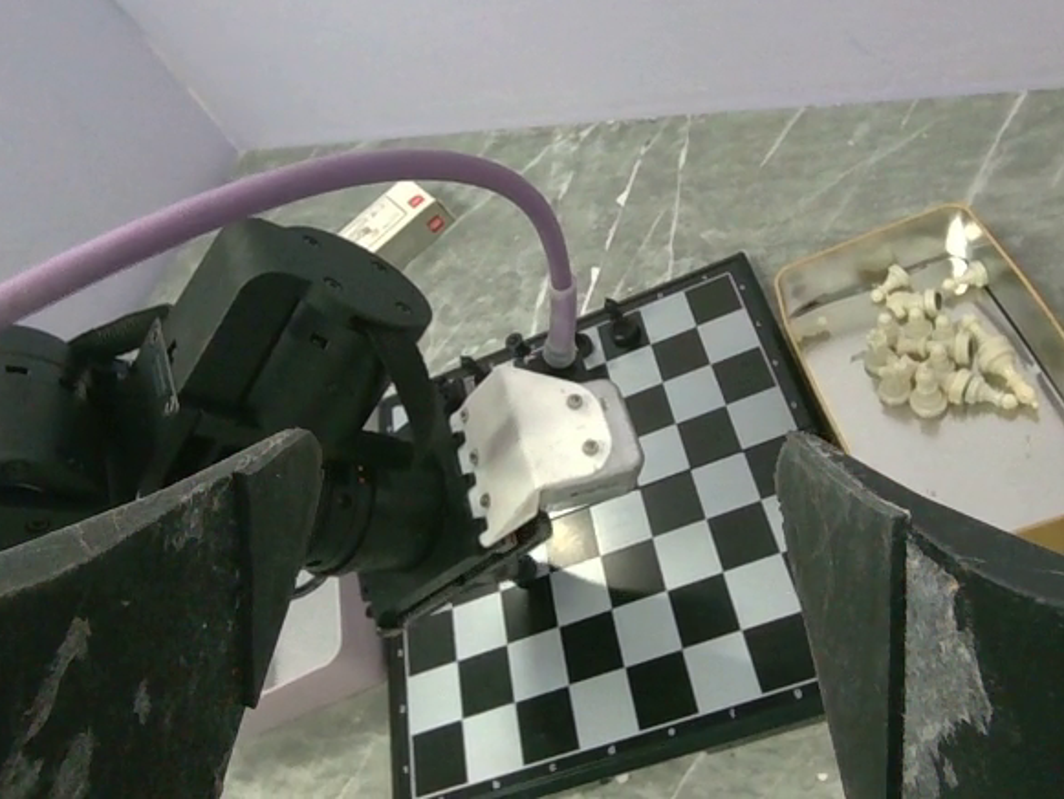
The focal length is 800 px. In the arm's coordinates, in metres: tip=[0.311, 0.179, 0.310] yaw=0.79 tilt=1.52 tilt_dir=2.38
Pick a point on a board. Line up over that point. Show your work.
Board: at (597, 671)
Spot straight below the gripper: (794, 757)
Offset right in the picture ≈ -0.092 m
Offset up in the picture ≈ 0.044 m
Picture right, in the arm's axes = (cos(yaw), sin(yaw)) = (cos(0.79), sin(0.79)) = (0.704, 0.710)
Picture up, in the arm's axes = (-sin(yaw), cos(yaw)) = (-0.710, 0.704)
Move = offset right × picture right + offset up × picture up = -0.092 × (0.704, 0.710) + 0.044 × (-0.710, 0.704) = (-0.096, -0.034) m
Goal = tip + move = (0.311, 0.179) + (-0.096, -0.034) = (0.215, 0.145) m
Length of the move = √((-0.096)² + (-0.034)²) = 0.102 m
Lined up before moving (within 0.02 m)? 0.102 ≥ 0.02, so no
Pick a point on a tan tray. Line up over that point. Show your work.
Tan tray: at (1044, 470)
Spot straight below the gripper: (794, 757)
Offset right in the picture ≈ 0.146 m
Offset up in the picture ≈ 0.122 m
Picture right, in the arm's axes = (cos(yaw), sin(yaw)) = (cos(0.79), sin(0.79)) = (0.704, 0.710)
Picture up, in the arm's axes = (-sin(yaw), cos(yaw)) = (-0.710, 0.704)
Move = offset right × picture right + offset up × picture up = 0.146 × (0.704, 0.710) + 0.122 × (-0.710, 0.704) = (0.016, 0.190) m
Goal = tip + move = (0.311, 0.179) + (0.016, 0.190) = (0.327, 0.369) m
Length of the move = √(0.016² + 0.190²) = 0.191 m
Lined up before moving (within 0.02 m)? 0.191 ≥ 0.02, so no
